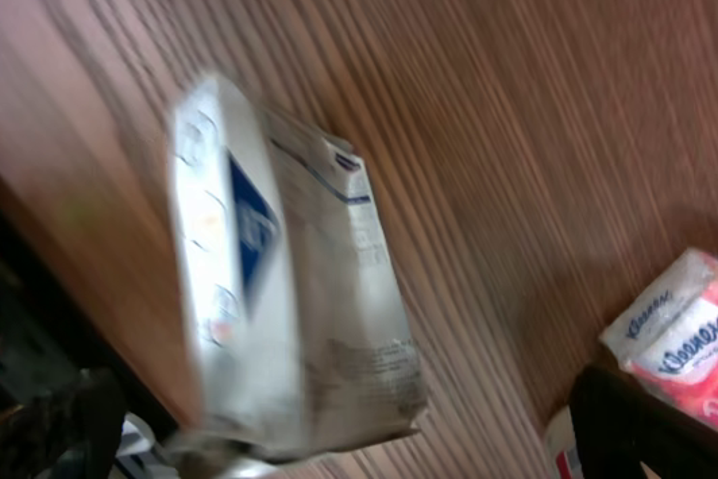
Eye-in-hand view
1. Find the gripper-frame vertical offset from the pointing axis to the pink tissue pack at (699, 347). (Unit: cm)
down by 3.9 cm
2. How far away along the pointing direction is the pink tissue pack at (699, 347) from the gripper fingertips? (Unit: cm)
~6.1 cm
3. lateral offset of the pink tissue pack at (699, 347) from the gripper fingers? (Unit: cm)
right by 13.5 cm
